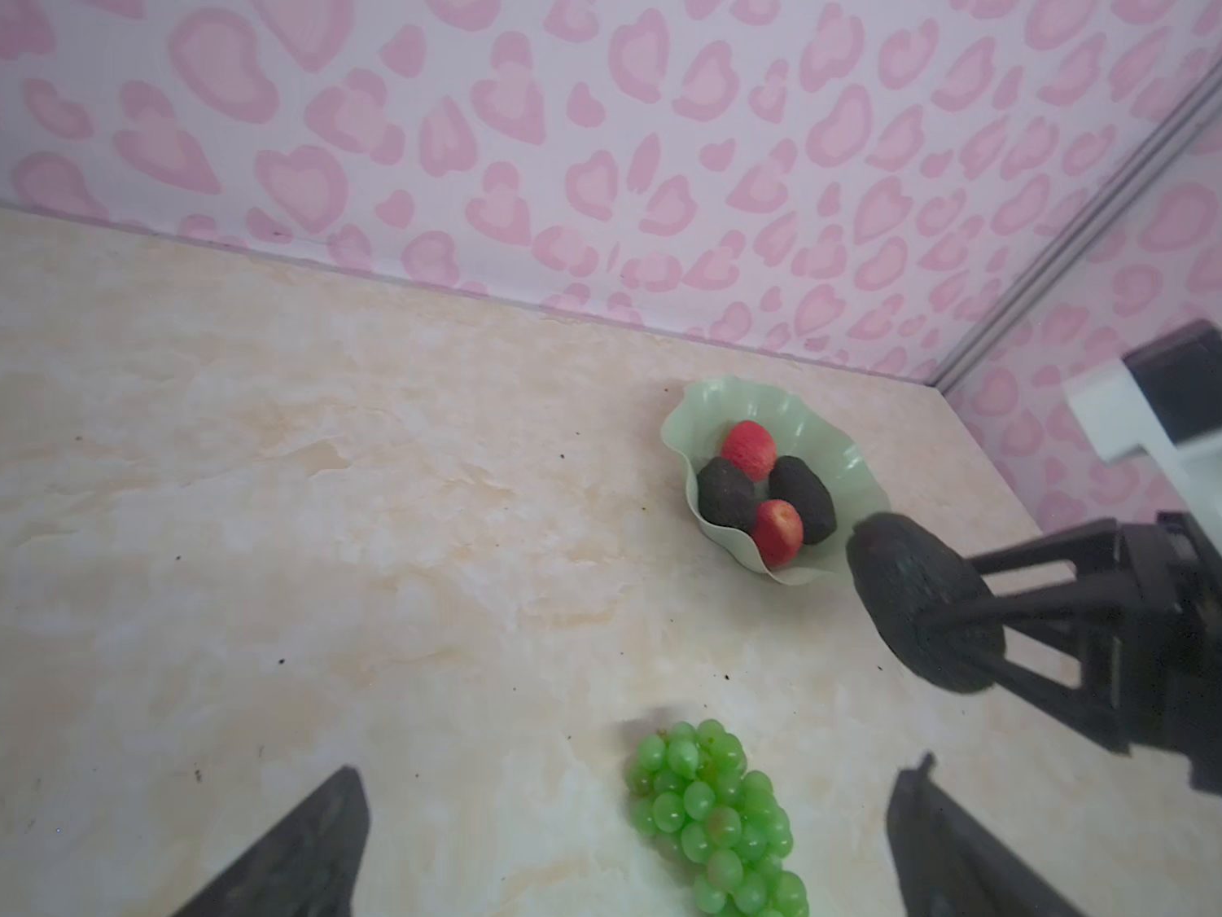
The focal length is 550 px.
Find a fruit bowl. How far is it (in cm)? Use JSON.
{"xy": [721, 401], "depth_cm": 53.5}
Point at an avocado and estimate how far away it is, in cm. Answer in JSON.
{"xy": [798, 486], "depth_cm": 50.8}
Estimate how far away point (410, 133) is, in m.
0.490
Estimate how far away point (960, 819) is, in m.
0.078
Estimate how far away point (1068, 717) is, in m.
0.218
